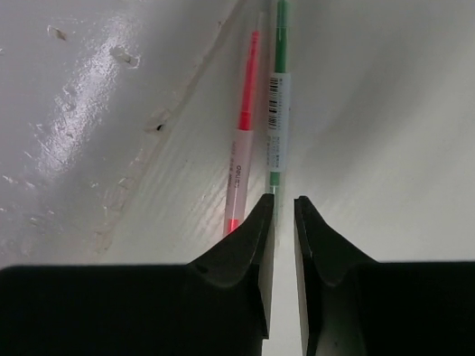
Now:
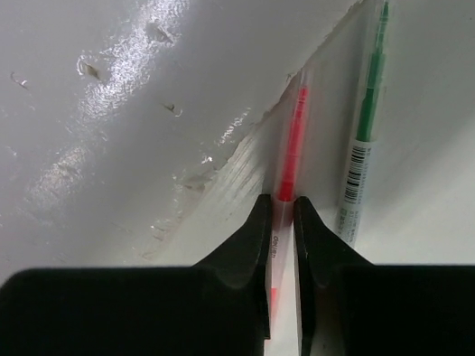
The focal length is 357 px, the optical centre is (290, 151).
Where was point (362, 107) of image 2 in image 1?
[279, 45]
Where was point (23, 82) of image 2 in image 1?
[0, 50]
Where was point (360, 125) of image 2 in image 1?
[276, 59]
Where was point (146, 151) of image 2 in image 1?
[110, 102]
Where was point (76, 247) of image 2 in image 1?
[49, 207]
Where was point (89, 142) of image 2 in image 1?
[60, 99]
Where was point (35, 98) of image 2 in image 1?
[11, 64]
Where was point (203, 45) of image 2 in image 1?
[150, 5]
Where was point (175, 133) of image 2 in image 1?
[133, 82]
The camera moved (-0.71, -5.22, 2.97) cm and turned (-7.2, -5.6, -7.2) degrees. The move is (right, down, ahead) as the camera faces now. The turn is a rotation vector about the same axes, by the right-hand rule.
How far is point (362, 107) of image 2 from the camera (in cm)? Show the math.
In image 1: (279, 45)
Lens distortion: small
With the camera's turn undone = (279, 45) rotated by (7.2, 5.6, 7.2) degrees = (331, -5)
Parallax in y = -5 - 107 = -112 px
Pixels from centre = -5 - 151 = -156 px
Depth = (focal length × move down - pixels from centre × move ahead) / parallax = (357 × (-5.22) - (-156) × 2.97) / (-112) = (-1863.54 - (-463.32)) / (-112) = -1400.22 / (-112) = 12.5 cm
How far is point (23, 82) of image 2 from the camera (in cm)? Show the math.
In image 1: (0, 50)
Lens distortion: small
With the camera's turn undone = (0, 50) rotated by (7.2, 5.6, 7.2) degrees = (58, -25)
Parallax in y = -25 - 82 = -107 px
Pixels from centre = -25 - 151 = -176 px
Depth = (focal length × move down - pixels from centre × move ahead) / parallax = (357 × (-5.22) - (-176) × 2.97) / (-107) = (-1863.54 - (-522.72)) / (-107) = -1340.82 / (-107) = 12.5 cm
